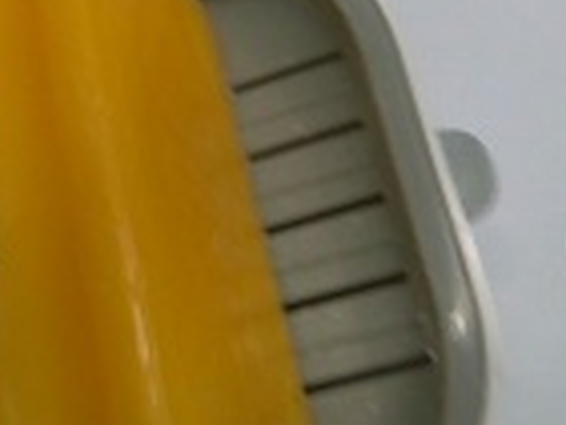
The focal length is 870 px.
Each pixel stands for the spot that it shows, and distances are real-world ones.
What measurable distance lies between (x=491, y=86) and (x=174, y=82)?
4.41 inches

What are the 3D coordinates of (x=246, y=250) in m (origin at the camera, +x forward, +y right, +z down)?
(0.172, -0.007, 0.007)

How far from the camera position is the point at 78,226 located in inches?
5.17

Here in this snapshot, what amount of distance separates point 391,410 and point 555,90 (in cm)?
12.1

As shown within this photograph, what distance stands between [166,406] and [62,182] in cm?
3.7

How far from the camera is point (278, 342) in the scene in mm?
170

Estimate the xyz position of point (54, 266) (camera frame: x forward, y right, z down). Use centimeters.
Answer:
(13.1, -3.5, 0.8)

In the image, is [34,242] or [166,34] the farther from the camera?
[166,34]

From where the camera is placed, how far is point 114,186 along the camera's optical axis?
136 millimetres

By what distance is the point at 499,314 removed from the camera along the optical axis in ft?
0.742

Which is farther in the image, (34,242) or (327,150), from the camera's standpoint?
(327,150)

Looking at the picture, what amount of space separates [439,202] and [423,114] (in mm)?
19

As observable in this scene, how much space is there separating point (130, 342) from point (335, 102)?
8.3cm

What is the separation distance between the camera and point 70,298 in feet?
0.436

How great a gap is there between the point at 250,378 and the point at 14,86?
2.52 inches

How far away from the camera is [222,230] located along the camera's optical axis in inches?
6.50

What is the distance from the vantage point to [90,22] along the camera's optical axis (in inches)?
5.73

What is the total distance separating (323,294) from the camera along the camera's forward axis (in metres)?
0.181

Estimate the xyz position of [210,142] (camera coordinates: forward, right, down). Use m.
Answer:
(0.174, -0.015, -0.014)

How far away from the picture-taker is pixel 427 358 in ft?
0.569
